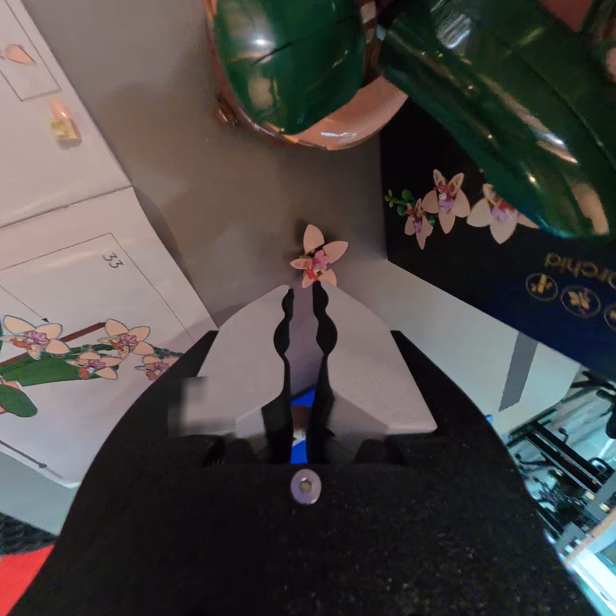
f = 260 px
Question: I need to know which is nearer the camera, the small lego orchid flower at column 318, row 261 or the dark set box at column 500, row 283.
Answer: I'd say the dark set box.

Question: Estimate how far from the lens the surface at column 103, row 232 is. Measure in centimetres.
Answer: It's roughly 14.7 cm from the lens.

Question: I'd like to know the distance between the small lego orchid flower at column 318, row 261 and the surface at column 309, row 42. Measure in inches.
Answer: Roughly 5.1 in.

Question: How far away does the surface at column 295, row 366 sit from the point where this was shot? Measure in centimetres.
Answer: Close to 24.7 cm.

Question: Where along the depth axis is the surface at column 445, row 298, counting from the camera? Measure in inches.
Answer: I'd say 10.7 in.

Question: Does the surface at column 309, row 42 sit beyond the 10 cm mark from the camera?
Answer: no

